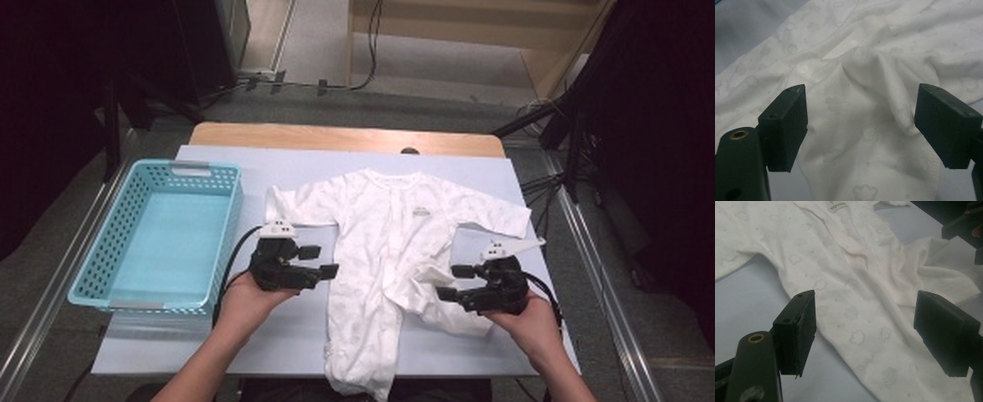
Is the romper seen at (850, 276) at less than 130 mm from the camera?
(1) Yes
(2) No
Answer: (2)
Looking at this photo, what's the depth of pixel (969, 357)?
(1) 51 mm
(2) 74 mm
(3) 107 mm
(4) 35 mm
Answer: (2)
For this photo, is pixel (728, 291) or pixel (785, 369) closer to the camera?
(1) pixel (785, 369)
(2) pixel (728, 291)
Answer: (1)
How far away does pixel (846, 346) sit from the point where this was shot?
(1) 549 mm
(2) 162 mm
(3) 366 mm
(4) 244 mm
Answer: (2)
